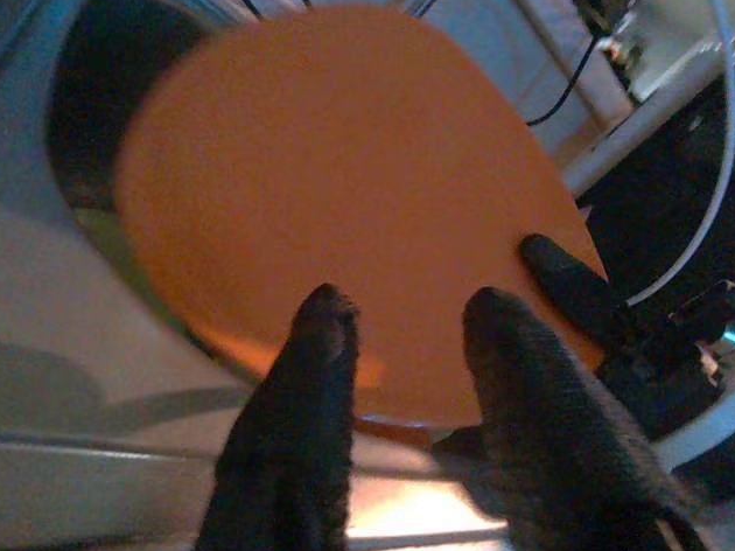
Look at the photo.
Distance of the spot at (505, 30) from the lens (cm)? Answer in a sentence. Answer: The spot at (505, 30) sits about 55.9cm away.
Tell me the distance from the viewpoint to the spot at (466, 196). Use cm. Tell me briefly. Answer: 24.9cm or so.
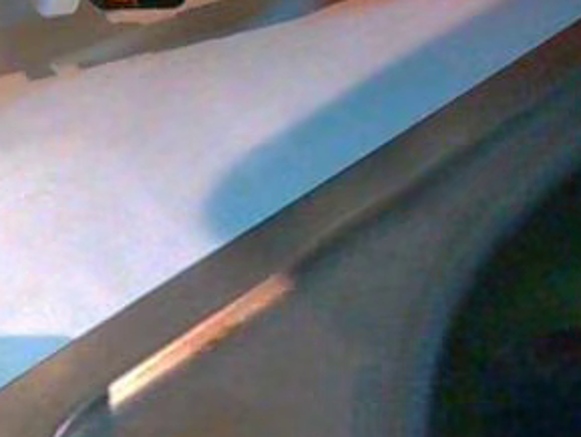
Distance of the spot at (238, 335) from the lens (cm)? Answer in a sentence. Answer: The spot at (238, 335) sits about 15.0cm away.
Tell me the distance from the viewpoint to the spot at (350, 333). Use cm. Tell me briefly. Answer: 14.9cm or so.
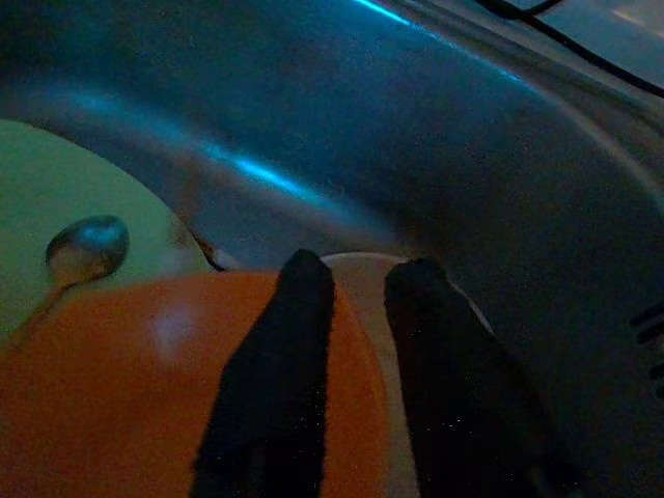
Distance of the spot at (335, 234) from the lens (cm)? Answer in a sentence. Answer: The spot at (335, 234) sits about 36.8cm away.
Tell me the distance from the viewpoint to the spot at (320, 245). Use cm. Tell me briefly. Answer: 36.2cm or so.
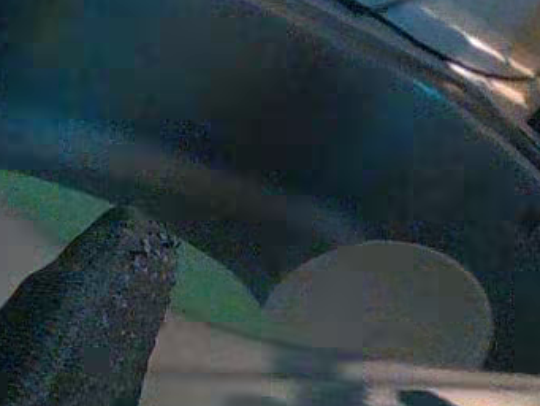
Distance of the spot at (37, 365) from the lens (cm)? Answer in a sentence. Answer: The spot at (37, 365) sits about 6.5cm away.
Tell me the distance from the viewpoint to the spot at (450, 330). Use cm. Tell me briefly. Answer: 43.5cm or so.
